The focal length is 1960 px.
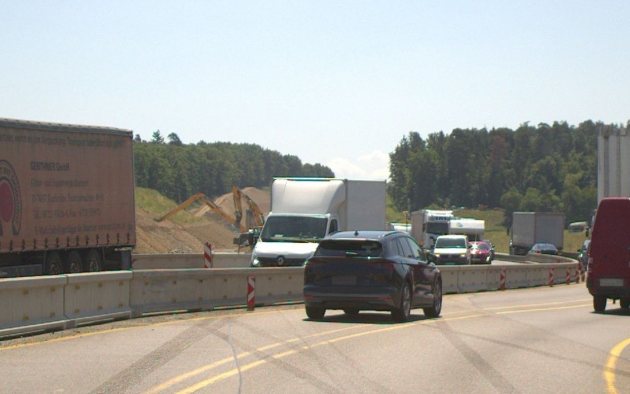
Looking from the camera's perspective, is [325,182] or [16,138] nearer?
[16,138]

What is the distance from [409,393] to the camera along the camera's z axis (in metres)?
19.1

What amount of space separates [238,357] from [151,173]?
2747 cm

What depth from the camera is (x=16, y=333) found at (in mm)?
25857

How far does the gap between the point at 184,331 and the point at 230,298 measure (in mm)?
8934

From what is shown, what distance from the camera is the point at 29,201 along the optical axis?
42.7m

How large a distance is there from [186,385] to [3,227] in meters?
22.6

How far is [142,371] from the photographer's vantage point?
2110 cm

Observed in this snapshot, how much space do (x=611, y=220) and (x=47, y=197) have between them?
1266 cm

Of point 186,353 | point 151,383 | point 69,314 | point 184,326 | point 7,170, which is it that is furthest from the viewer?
point 7,170

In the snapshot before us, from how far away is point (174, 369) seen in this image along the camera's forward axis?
21100 mm

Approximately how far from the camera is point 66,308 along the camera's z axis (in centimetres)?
2841

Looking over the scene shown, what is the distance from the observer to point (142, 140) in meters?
50.0

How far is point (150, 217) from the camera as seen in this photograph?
5051 centimetres

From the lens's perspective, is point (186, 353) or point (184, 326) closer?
point (186, 353)

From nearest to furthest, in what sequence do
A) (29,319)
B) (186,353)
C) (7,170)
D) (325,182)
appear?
(186,353)
(29,319)
(7,170)
(325,182)

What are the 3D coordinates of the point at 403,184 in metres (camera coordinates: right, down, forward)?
(2.55, -0.36, 56.79)

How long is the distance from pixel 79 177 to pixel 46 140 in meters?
2.03

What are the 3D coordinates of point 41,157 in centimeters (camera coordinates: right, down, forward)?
(-608, -87, 4360)

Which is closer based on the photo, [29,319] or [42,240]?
[29,319]

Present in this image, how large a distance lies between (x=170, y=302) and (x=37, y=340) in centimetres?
779

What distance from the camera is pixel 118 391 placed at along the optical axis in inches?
724

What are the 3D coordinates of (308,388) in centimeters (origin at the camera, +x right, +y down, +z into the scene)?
(-7, 185, 1903)
